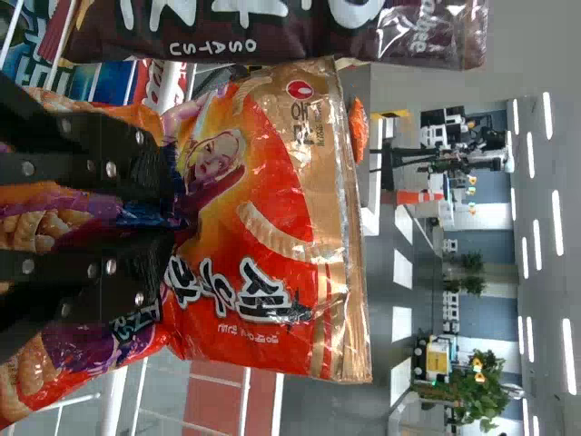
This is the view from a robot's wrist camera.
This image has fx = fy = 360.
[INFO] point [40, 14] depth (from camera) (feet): 0.8
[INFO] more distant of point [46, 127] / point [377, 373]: point [377, 373]
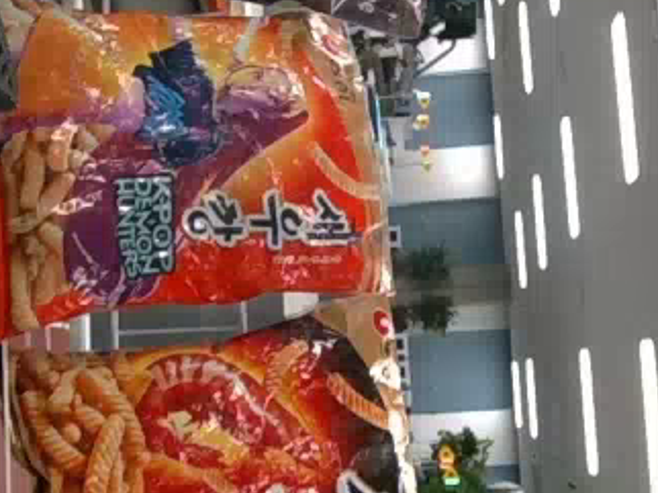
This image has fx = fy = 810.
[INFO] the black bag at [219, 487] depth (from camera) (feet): 1.3
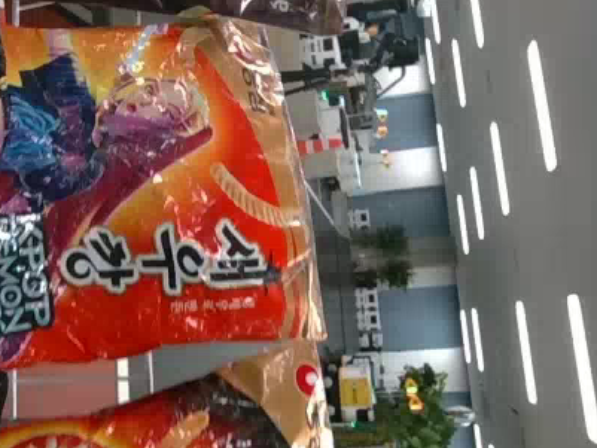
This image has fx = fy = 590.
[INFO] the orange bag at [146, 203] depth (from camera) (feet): 0.8
